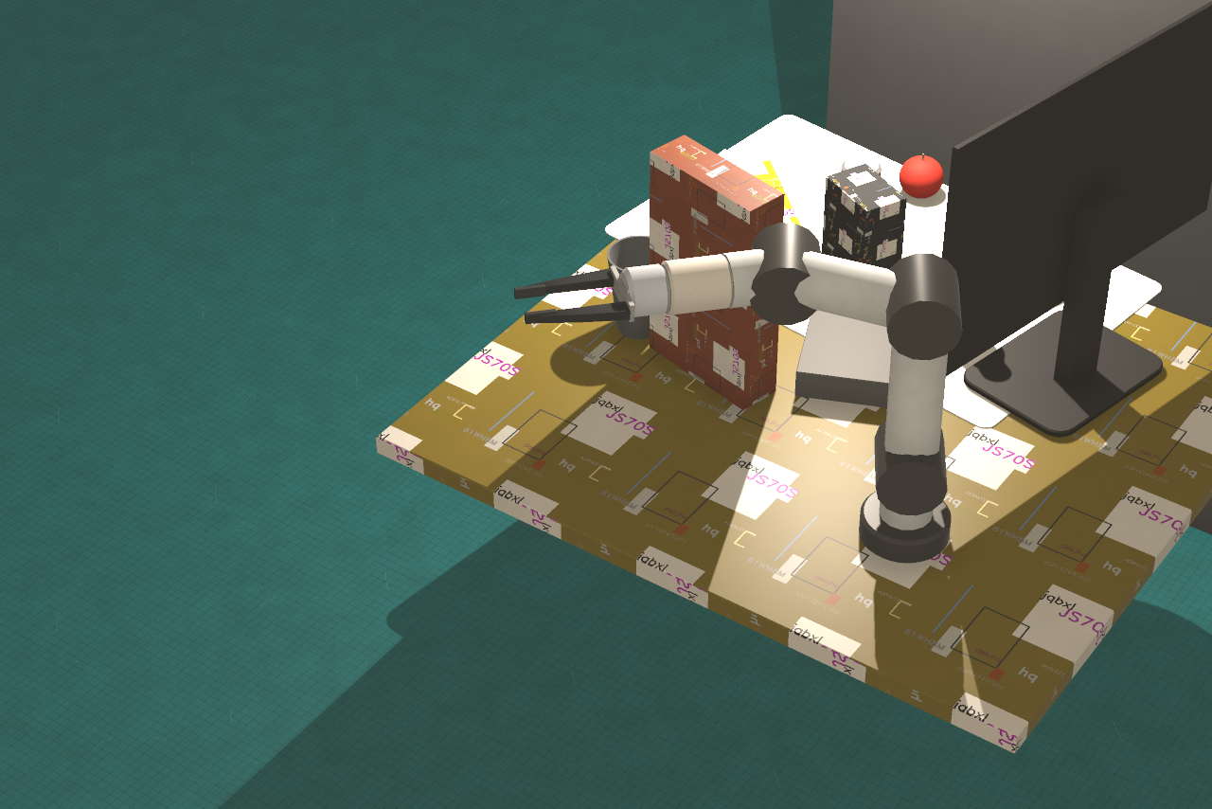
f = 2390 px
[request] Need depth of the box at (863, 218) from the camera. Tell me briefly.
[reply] The depth of the box at (863, 218) is 307cm.
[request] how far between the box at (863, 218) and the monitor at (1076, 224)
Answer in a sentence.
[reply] In the real scene, the box at (863, 218) and the monitor at (1076, 224) are separated by 31cm, point to point.
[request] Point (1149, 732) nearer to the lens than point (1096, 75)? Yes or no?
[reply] No.
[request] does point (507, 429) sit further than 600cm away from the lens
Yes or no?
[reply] No.
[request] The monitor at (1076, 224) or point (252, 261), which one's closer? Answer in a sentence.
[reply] Between point (252, 261) and the monitor at (1076, 224), the lens is nearest to the monitor at (1076, 224).
